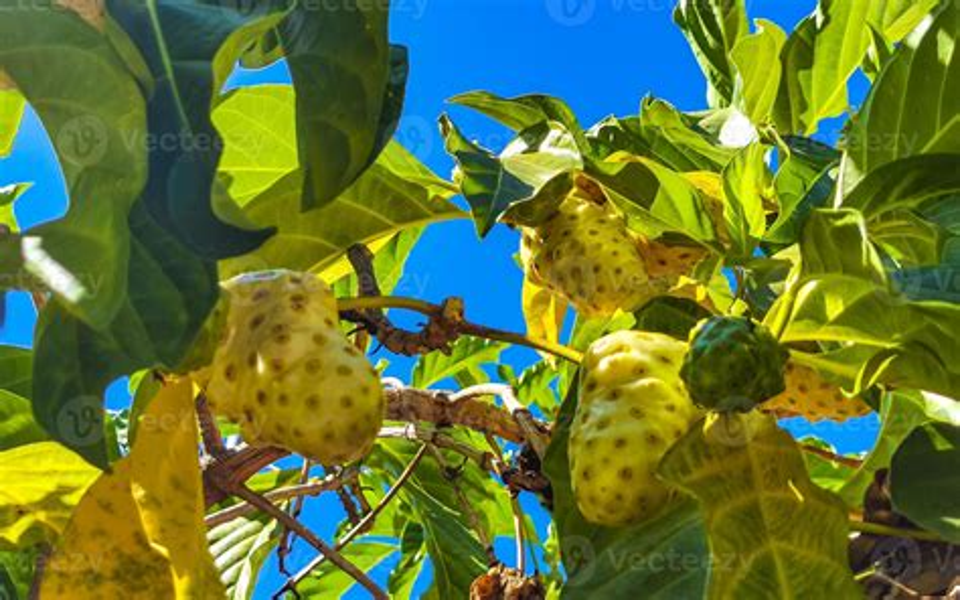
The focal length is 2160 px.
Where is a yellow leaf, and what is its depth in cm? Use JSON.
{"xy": [543, 315], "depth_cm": 136.7}
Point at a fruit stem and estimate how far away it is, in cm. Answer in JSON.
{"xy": [460, 327], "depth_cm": 114.3}
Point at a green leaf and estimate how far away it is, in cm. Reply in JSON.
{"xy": [124, 341], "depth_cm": 83.3}
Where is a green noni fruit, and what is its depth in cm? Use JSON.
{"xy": [734, 363], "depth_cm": 98.0}
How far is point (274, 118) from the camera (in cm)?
113.5
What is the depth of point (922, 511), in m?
0.992
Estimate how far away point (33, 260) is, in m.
0.826
